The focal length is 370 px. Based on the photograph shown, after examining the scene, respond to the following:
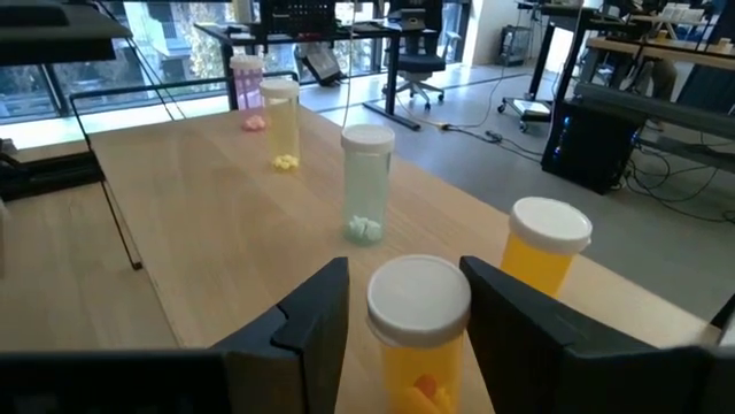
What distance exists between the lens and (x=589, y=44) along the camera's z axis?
2539 mm

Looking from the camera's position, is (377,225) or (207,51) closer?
(377,225)

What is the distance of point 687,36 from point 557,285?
3.279 m

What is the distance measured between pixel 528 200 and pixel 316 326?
98 millimetres

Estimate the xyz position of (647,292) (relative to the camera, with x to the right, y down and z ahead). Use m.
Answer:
(0.141, 0.044, 0.191)

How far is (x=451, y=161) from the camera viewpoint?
259.8 centimetres

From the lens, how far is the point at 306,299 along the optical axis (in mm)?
77

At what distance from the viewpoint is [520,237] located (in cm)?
12.8

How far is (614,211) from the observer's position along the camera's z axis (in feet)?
7.108

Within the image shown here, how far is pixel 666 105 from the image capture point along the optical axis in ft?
7.315

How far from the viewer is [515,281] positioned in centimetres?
8.8

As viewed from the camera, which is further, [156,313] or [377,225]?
[156,313]

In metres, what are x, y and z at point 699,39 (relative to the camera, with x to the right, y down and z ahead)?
(2.139, -1.103, 2.426)

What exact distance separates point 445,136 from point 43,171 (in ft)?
8.954

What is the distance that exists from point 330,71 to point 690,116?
298.3cm

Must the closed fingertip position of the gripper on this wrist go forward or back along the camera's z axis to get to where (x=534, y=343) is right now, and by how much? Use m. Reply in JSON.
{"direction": "back", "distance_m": 0.043}

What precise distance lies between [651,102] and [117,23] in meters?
2.689

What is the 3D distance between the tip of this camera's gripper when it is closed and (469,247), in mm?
109

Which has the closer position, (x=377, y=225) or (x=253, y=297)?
(x=253, y=297)

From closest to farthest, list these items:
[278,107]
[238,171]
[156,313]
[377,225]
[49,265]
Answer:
[377,225], [278,107], [238,171], [156,313], [49,265]

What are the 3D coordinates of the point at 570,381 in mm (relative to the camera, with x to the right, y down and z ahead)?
(30, 26, 56)

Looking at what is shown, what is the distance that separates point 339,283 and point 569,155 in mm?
2705

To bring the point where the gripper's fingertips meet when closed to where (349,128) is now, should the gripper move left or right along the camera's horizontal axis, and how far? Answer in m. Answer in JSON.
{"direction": "left", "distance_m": 0.023}

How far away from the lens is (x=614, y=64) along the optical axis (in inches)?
105.69

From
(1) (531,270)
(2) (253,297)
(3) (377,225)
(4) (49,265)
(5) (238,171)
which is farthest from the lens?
(4) (49,265)

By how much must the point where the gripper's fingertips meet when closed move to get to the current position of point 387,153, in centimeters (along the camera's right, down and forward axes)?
(-0.4, -4.4, 6.9)

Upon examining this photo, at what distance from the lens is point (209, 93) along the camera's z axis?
3405 millimetres
